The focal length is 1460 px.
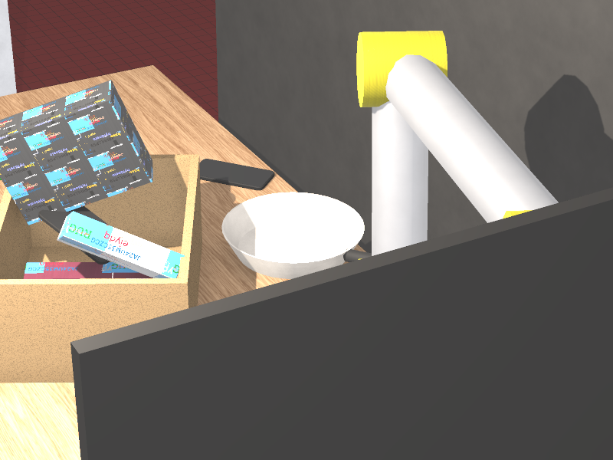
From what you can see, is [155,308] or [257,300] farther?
[155,308]

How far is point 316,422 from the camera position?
4.558ft

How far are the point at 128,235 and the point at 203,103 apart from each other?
292.5 cm

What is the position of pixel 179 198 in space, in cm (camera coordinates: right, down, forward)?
(-21.1, -5.3, 242.3)

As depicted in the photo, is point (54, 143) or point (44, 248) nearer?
point (54, 143)

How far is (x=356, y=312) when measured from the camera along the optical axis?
1.351 meters

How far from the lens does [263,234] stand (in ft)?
8.213

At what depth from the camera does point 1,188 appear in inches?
104.18

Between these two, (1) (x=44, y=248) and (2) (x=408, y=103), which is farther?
(1) (x=44, y=248)

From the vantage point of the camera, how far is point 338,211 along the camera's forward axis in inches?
99.16

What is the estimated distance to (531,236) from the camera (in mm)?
1421

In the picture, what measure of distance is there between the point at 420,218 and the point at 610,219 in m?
0.565

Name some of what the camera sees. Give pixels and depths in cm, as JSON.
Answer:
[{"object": "phone", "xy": [234, 174], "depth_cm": 268.4}, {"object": "box", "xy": [119, 247], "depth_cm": 209.1}]

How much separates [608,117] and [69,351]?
0.840 meters

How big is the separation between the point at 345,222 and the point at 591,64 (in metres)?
0.599

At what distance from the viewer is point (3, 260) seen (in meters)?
2.199

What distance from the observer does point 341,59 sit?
8.897ft

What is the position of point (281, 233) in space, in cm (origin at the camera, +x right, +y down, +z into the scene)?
(-4.3, 0.6, 250.6)
